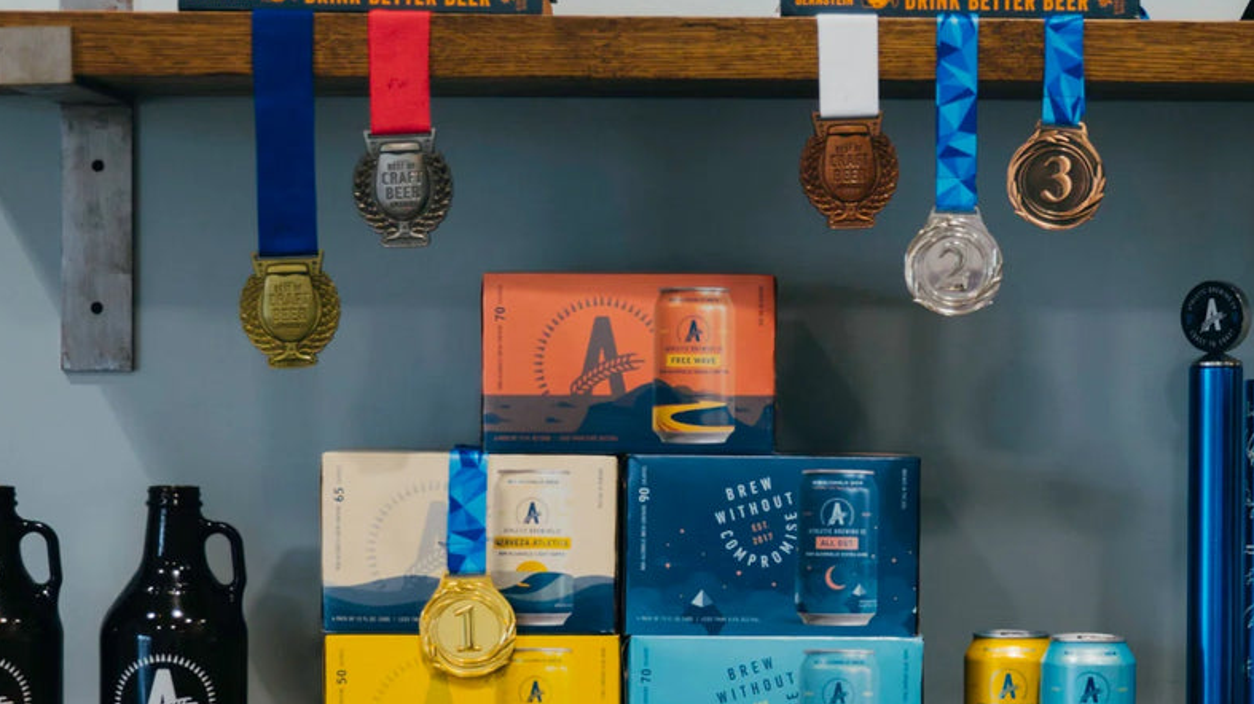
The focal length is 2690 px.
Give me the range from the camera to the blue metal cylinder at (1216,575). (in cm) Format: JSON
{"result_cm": 191.6}

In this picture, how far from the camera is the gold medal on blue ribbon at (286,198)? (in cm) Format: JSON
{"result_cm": 181.1}

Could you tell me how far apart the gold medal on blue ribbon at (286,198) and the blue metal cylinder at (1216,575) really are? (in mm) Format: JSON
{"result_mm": 694}

